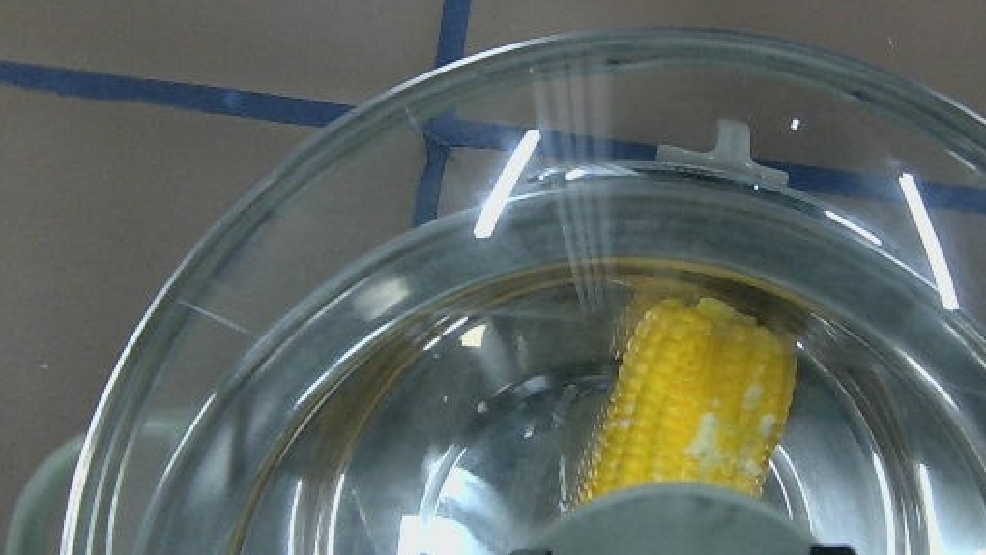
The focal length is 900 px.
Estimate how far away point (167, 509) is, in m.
0.191
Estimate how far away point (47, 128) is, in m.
0.335
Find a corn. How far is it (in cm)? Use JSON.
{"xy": [695, 401], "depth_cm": 25.2}
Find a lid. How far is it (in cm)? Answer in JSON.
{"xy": [277, 389], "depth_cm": 20.6}
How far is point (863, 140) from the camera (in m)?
0.346
